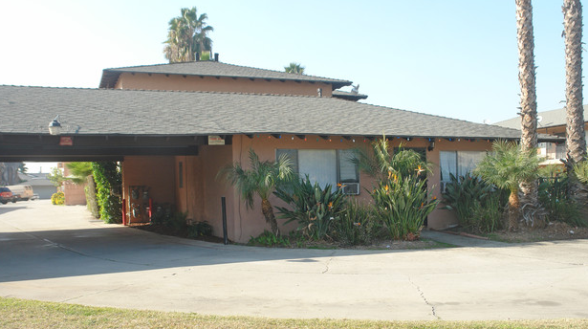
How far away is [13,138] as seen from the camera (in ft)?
36.4

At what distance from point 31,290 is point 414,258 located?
6.93m

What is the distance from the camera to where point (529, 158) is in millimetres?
12771

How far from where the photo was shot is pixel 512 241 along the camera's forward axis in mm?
12192

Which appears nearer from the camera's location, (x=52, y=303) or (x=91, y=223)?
(x=52, y=303)

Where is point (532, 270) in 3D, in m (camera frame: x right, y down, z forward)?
(4.19, 1.86, 8.99)

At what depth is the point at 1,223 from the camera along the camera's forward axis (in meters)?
22.8

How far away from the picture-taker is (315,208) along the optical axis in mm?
12005

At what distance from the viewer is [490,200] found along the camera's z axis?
13614 mm

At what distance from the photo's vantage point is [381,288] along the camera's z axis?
780 centimetres

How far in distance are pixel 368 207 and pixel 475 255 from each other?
2.99 meters

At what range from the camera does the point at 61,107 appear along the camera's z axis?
13127mm

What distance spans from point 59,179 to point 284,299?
35932 millimetres

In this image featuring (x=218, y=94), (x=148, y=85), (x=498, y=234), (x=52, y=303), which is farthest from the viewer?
(x=148, y=85)

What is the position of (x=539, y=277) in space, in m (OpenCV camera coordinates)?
(4.02, 1.85, 8.35)

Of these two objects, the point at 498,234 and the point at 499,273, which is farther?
the point at 498,234

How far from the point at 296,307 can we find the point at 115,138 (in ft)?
23.0

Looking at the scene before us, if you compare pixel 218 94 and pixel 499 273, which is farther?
pixel 218 94

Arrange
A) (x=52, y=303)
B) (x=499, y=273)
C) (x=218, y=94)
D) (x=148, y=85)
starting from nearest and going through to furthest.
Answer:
(x=52, y=303) → (x=499, y=273) → (x=218, y=94) → (x=148, y=85)

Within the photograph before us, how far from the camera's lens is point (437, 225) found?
14.9m

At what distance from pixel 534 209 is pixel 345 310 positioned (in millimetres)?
8760

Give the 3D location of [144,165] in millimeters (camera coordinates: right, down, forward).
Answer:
(-5677, 54, 19549)

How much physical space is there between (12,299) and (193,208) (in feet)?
31.5
